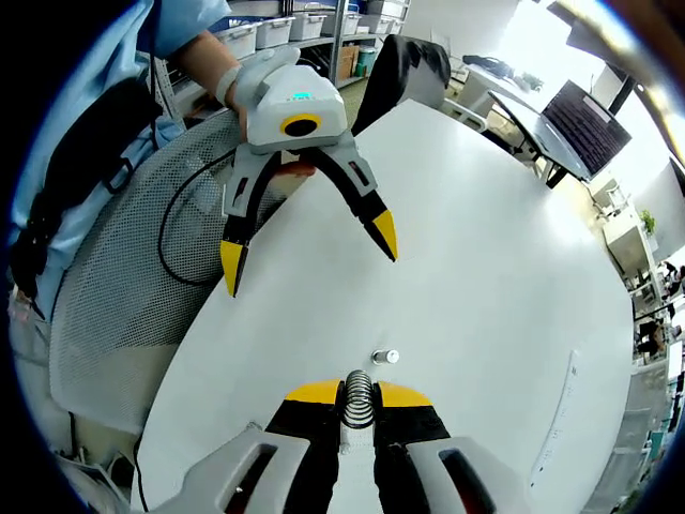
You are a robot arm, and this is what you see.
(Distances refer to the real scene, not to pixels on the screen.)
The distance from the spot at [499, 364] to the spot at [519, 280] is 0.146 meters.
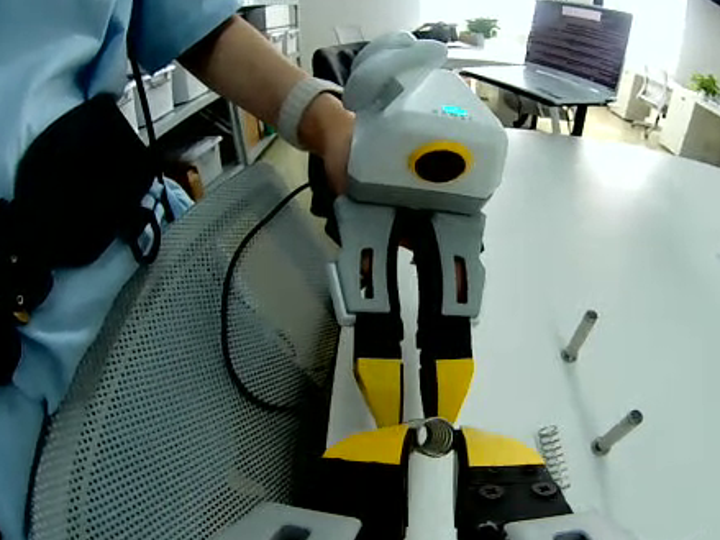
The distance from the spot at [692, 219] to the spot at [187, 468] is 0.774 meters.
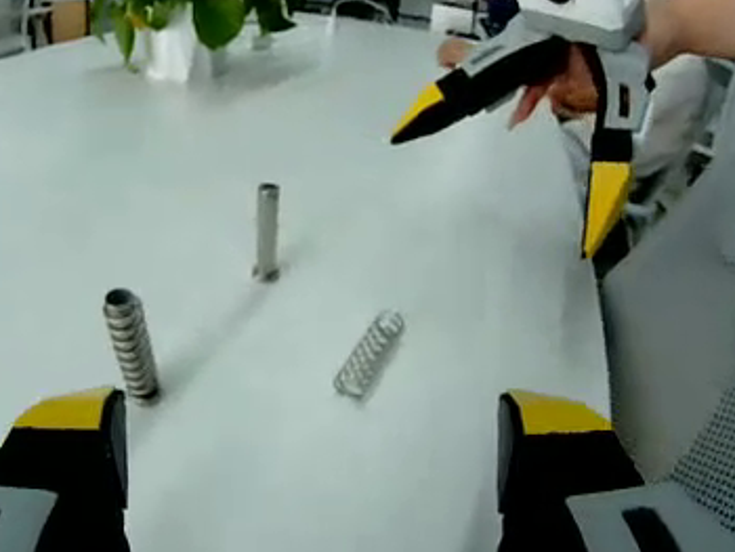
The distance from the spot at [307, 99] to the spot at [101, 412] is 0.543 meters.
